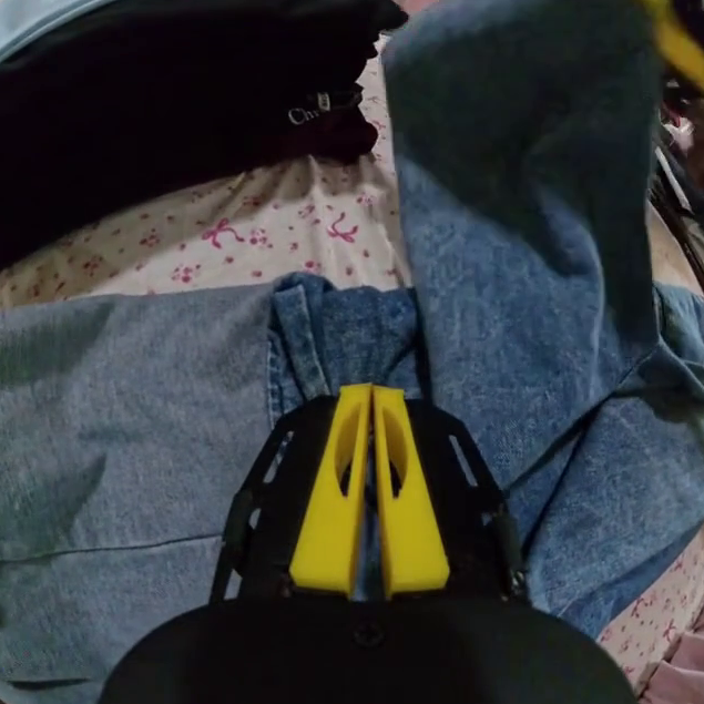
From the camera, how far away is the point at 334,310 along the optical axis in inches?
7.57

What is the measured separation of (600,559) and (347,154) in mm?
433

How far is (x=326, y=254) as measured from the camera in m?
0.244

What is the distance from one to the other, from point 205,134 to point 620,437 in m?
0.421

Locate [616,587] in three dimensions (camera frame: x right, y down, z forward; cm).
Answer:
(21.2, 18.1, 14.3)

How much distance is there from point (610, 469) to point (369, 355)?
203mm

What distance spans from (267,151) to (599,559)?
1.457 feet

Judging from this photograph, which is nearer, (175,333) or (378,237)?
(175,333)

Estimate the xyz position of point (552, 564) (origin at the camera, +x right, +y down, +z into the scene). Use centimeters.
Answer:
(13.2, 13.6, 14.6)

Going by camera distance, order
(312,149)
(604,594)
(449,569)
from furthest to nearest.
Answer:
(312,149) → (604,594) → (449,569)

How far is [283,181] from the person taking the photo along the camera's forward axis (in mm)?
272

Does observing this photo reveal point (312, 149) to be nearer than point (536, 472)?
No

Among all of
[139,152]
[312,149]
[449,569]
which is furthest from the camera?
[312,149]

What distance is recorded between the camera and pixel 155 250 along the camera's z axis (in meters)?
0.221

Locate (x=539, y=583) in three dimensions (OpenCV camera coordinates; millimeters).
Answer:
(119, 145, 140)

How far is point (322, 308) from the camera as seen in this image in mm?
189

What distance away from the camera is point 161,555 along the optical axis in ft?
0.437

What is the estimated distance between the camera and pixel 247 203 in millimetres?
254

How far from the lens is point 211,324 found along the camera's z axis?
0.191 metres

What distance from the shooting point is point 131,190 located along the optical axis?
217mm

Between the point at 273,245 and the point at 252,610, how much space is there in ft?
0.792

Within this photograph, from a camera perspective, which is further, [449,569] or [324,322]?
[324,322]

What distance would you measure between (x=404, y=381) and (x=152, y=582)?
19.9 cm
